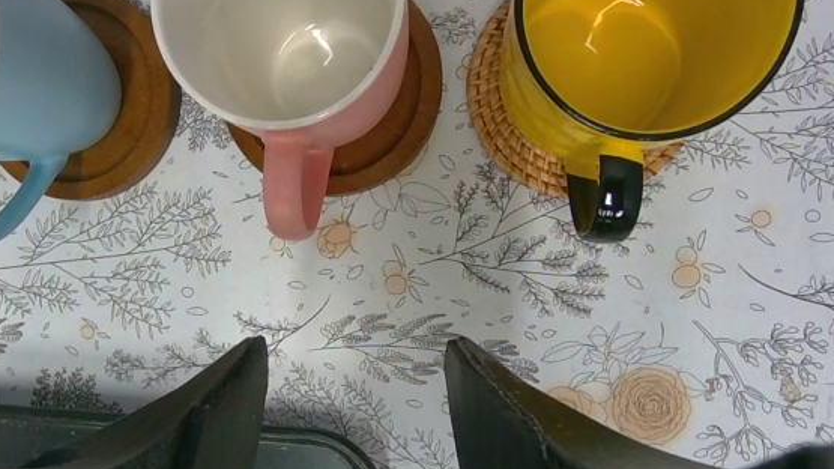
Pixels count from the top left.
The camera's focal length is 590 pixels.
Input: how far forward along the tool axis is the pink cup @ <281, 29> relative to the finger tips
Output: 7.2 in
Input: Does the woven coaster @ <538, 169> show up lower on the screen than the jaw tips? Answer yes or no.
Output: no
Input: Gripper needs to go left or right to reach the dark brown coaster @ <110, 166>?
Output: left
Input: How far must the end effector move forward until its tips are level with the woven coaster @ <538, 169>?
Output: 5.4 in
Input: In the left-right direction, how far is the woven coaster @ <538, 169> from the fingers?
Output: 3.4 in right
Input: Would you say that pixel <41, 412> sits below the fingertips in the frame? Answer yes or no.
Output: yes
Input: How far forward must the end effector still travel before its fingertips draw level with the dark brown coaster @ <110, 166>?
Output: 6.1 in
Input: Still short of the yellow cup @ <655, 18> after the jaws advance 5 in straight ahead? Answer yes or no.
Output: yes
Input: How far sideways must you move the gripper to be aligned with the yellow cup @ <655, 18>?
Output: 5.2 in right
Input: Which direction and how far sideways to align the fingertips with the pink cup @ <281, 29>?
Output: 1.4 in left
